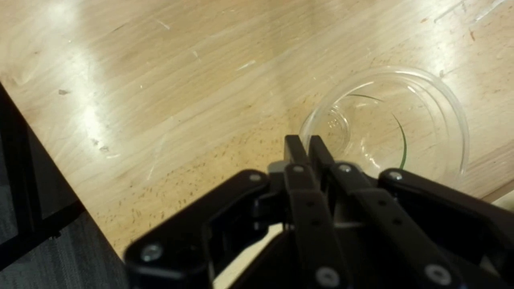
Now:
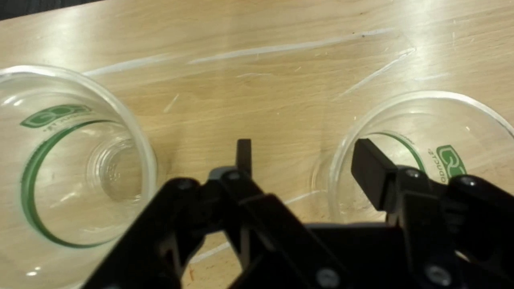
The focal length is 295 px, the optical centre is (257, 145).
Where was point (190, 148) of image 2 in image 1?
out of view
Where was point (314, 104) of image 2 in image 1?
out of view
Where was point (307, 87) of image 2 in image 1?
out of view
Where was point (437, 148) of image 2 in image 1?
out of view
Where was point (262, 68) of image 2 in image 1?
out of view
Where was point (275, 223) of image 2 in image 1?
on the gripper
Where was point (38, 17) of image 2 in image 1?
out of view
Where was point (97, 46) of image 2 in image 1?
out of view
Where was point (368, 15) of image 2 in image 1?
out of view
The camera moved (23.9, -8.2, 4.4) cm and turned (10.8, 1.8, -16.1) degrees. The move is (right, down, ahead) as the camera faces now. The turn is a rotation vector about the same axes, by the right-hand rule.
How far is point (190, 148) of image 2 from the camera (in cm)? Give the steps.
Same point in image 1: out of view, so can't triangulate
Depth by eye ≈ 24.5 cm
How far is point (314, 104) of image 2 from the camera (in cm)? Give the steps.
Same point in image 1: out of view, so can't triangulate
Depth by eye ≈ 25.2 cm
